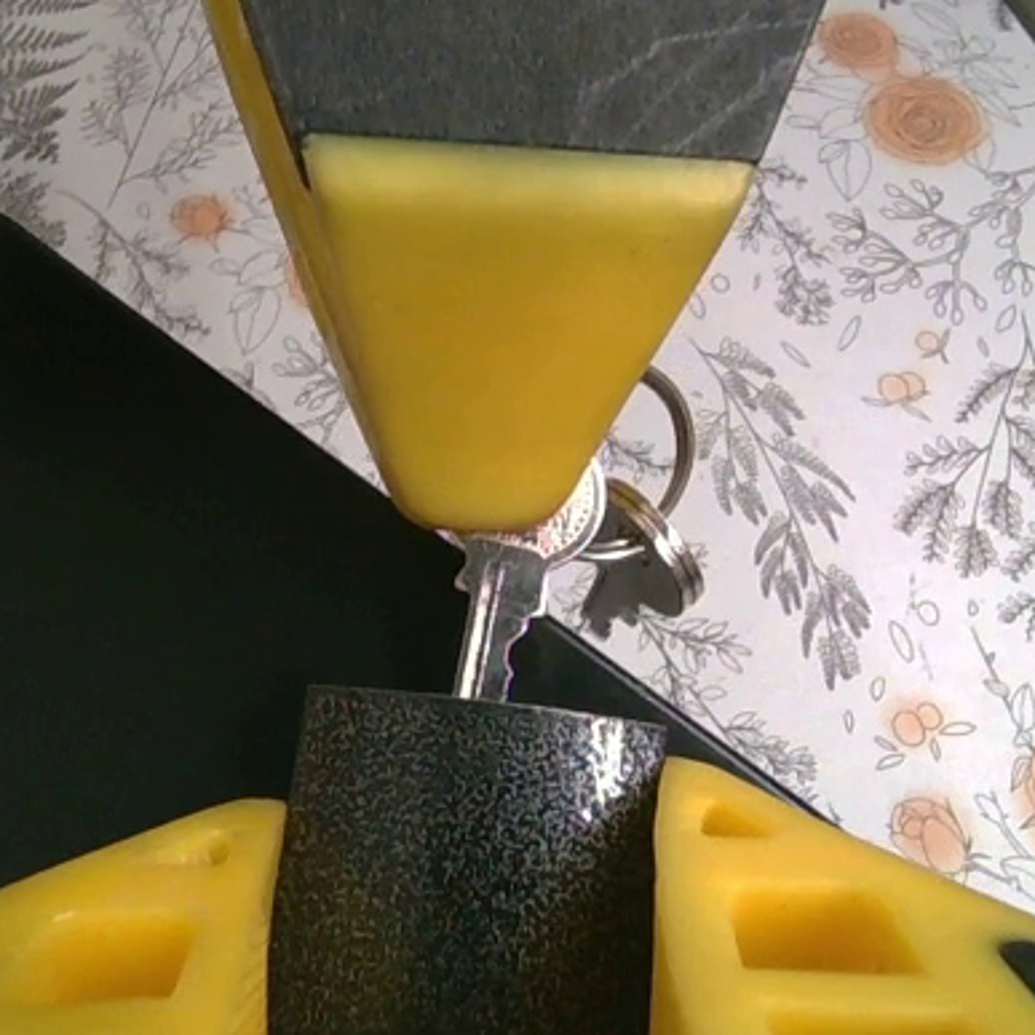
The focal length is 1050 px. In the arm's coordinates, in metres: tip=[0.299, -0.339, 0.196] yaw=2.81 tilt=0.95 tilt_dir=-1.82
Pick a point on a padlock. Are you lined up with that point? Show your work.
Padlock: at (477, 897)
Spot straight below the gripper: (451, 837)
Error right in the picture ~ 0.003 m
Error up in the picture ~ -0.006 m
Picture right, in the arm's axes = (cos(yaw), sin(yaw)) = (cos(2.81), sin(2.81)) = (-0.946, 0.326)
Picture up, in the arm's axes = (-sin(yaw), cos(yaw)) = (-0.326, -0.946)
Move = error right * picture right + error up * picture up = 0.003 * (-0.946, 0.326) + (-0.006) * (-0.326, -0.946) = (-0.001, 0.007) m
Target = tip + move = (0.299, -0.339) + (-0.001, 0.007) = (0.298, -0.332) m
Length of the move = sqrt((-0.001)**2 + 0.007**2) = 0.007 m
Lined up (within 0.02 m)? 0.007 < 0.02, so yes
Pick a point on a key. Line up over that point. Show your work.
Key: at (490, 619)
Spot straight below the gripper: (451, 837)
Error right in the picture ~ 0.005 m
Error up in the picture ~ 0.019 m
Picture right, in the arm's axes = (cos(yaw), sin(yaw)) = (cos(2.81), sin(2.81)) = (-0.946, 0.326)
Picture up, in the arm's axes = (-sin(yaw), cos(yaw)) = (-0.326, -0.946)
Move = error right * picture right + error up * picture up = 0.005 * (-0.946, 0.326) + 0.019 * (-0.326, -0.946) = (-0.011, -0.016) m
Target = tip + move = (0.299, -0.339) + (-0.011, -0.016) = (0.288, -0.355) m
Length of the move = sqrt((-0.011)**2 + (-0.016)**2) = 0.019 m
Lined up before moving (within 0.02 m)? 0.019 < 0.02, so yes
